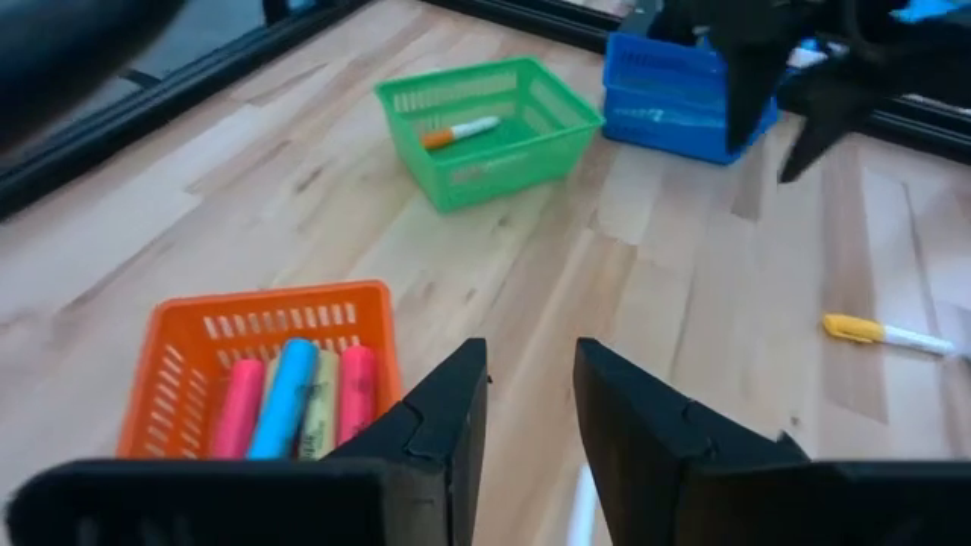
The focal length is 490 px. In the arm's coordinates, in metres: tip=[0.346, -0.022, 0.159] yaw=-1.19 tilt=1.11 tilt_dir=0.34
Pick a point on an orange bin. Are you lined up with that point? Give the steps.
Orange bin: at (273, 311)
Where the gripper would land if lowered vertically: below the picture
Error right in the picture ~ -0.114 m
Error up in the picture ~ 0.100 m
Picture right, in the arm's axes = (cos(yaw), sin(yaw)) = (cos(-1.19), sin(-1.19)) = (0.372, -0.928)
Picture up, in the arm's axes = (-sin(yaw), cos(yaw)) = (0.928, 0.372)
Move = error right * picture right + error up * picture up = -0.114 * (0.372, -0.928) + 0.100 * (0.928, 0.372) = (0.050, 0.143) m
Goal = tip + move = (0.346, -0.022) + (0.050, 0.143) = (0.396, 0.121) m
Length of the move = sqrt(0.050**2 + 0.143**2) = 0.151 m
Lined up (within 0.02 m)? 0.151 >= 0.02, so no
